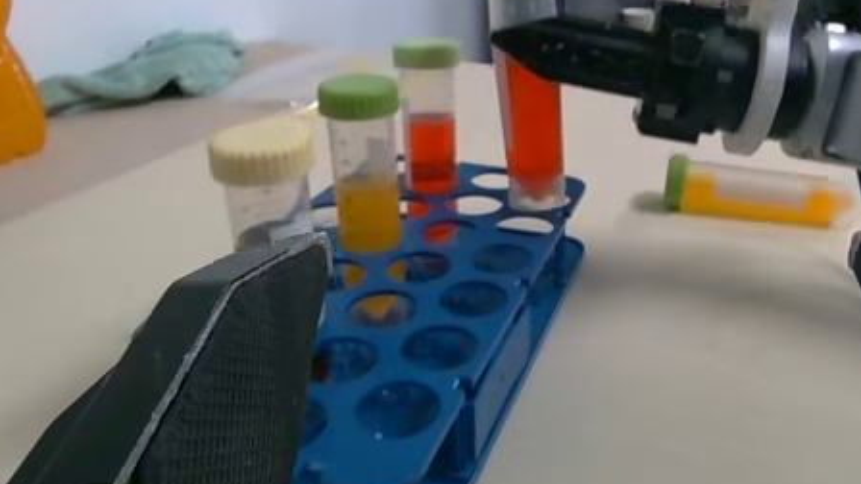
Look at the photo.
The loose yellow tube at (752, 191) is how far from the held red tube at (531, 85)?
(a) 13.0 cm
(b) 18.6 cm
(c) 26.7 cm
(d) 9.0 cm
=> b
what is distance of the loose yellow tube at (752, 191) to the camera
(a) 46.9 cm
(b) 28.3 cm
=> a
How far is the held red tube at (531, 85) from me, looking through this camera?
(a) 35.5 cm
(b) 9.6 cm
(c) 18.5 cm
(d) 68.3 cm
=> a
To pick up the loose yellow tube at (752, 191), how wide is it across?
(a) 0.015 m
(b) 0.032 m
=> b
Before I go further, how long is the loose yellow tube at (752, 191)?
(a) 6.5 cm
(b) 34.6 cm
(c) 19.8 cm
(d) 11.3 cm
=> d
